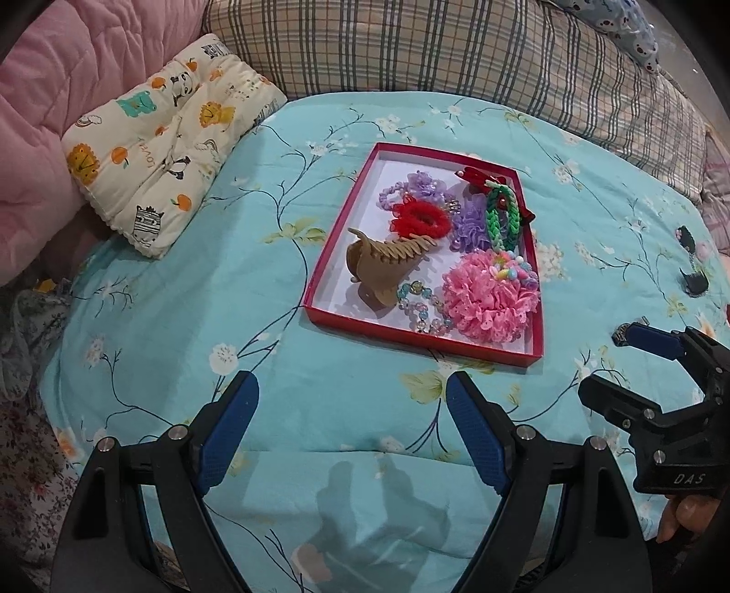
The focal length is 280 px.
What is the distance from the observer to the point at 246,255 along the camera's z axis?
295 millimetres

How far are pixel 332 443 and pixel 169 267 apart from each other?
0.278 m

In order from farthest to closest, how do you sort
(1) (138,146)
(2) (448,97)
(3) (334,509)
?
(2) (448,97)
(1) (138,146)
(3) (334,509)

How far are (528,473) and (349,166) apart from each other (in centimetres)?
39.8

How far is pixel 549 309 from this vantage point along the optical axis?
9.58 inches

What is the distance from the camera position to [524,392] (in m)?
0.198

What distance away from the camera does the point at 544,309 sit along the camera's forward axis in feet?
0.800

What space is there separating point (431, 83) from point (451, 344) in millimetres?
510

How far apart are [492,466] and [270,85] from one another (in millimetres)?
635

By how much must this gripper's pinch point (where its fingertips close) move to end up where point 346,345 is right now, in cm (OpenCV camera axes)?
(-0.4, 0.4, 10.4)

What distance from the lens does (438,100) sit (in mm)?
410

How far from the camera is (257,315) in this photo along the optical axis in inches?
10.03

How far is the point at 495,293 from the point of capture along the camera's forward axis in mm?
216

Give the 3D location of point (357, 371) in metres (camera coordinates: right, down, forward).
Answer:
(0.005, 0.058, 0.221)

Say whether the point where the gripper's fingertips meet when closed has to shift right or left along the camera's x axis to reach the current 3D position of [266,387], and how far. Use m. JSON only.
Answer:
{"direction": "left", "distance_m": 0.070}

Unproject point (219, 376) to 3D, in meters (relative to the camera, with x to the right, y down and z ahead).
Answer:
(-0.116, 0.068, 0.224)

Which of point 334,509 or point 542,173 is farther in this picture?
point 542,173

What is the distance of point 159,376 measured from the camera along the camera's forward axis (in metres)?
0.222

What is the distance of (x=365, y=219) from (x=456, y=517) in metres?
0.308

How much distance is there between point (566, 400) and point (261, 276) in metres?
0.320

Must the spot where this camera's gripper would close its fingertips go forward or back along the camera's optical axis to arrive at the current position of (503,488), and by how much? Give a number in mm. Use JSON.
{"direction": "back", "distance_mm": 74}

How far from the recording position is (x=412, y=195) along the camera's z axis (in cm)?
29.7

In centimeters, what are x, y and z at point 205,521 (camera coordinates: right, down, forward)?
(-3.3, 5.0, 4.2)

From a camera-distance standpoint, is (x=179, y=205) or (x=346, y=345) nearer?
(x=346, y=345)

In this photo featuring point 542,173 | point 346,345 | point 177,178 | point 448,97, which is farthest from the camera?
point 448,97

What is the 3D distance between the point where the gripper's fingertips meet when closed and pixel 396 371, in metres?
0.097

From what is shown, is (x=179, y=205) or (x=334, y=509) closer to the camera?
(x=334, y=509)
